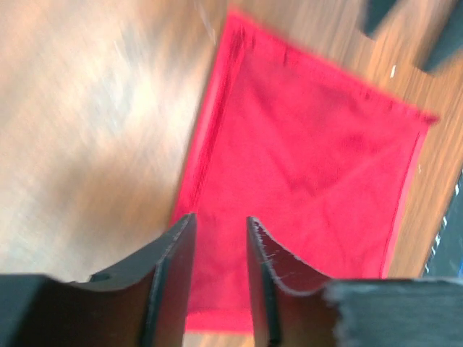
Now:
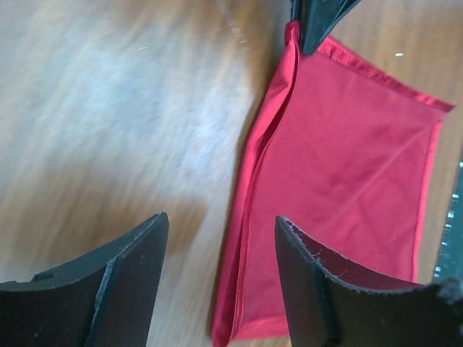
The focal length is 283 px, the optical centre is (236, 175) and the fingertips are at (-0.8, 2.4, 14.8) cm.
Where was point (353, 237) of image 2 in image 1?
[313, 242]
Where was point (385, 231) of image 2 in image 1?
[351, 241]
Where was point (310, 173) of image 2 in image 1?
[268, 174]
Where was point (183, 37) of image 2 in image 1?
[160, 46]
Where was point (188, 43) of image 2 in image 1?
[164, 52]
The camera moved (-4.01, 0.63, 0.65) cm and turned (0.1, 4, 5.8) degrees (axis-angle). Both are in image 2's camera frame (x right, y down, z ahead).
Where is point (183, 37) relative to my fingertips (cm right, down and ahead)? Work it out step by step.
Same point in image 1: (160, 46)
Lens distortion: small
With the camera's turn undone = (160, 46) rotated by (-0.1, -4, -5.8) degrees = (125, 53)
Disparity in x = 125 − 183 = -58 px
Pixels from centre = 125 − 236 = -111 px
Depth = (focal length × move right − pixels from centre × move ahead) / disparity = (283 × (-4.01) − (-111) × 0.65) / (-58) = (-1134.83 − (-72.15)) / (-58) = -1062.68 / (-58) = 18.3 cm
Right of the camera = (x − centre x) × depth / focal length = (183 − 236) × 18.3 / 283 = -3.4 cm
Down from the camera = (y − centre y) × depth / focal length = (37 − 175) × 18.3 / 283 = -8.9 cm
From the fingertips = (right, down, depth) − fingertips = (-3.4, -8.9, 18.3) − (-0.8, 2.4, 14.8) = (-2.6, -11.3, 3.5) cm
Between the fingers? no
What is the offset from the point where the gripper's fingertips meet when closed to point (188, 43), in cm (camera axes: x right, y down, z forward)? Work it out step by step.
Same point in image 1: (164, 52)
Lens distortion: small
With the camera's turn undone = (164, 52) rotated by (-0.1, -4, -5.8) degrees = (130, 59)
Disparity in x = 130 − 188 = -58 px
Pixels from centre = 130 − 236 = -106 px
Depth = (focal length × move right − pixels from centre × move ahead) / disparity = (283 × (-4.01) − (-106) × 0.65) / (-58) = (-1134.83 − (-68.9)) / (-58) = -1065.93 / (-58) = 18.4 cm
Right of the camera = (x − centre x) × depth / focal length = (188 − 236) × 18.4 / 283 = -3.1 cm
Down from the camera = (y − centre y) × depth / focal length = (43 − 175) × 18.4 / 283 = -8.6 cm
From the fingertips = (right, down, depth) − fingertips = (-3.1, -8.6, 18.4) − (-0.8, 2.4, 14.8) = (-2.3, -11.0, 3.6) cm
Between the fingers? no
